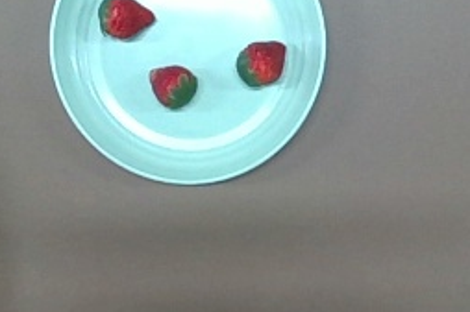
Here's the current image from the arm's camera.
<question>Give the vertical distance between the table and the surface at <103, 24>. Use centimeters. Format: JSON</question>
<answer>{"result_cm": 2.1}</answer>
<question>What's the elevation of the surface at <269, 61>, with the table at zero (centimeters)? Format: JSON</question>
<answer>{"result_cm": 2.6}</answer>
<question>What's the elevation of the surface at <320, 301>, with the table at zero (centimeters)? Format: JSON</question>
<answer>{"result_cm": 0.0}</answer>
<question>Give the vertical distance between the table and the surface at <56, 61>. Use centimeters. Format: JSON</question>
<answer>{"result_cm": 1.9}</answer>
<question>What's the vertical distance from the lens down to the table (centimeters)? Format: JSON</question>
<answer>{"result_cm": 53.9}</answer>
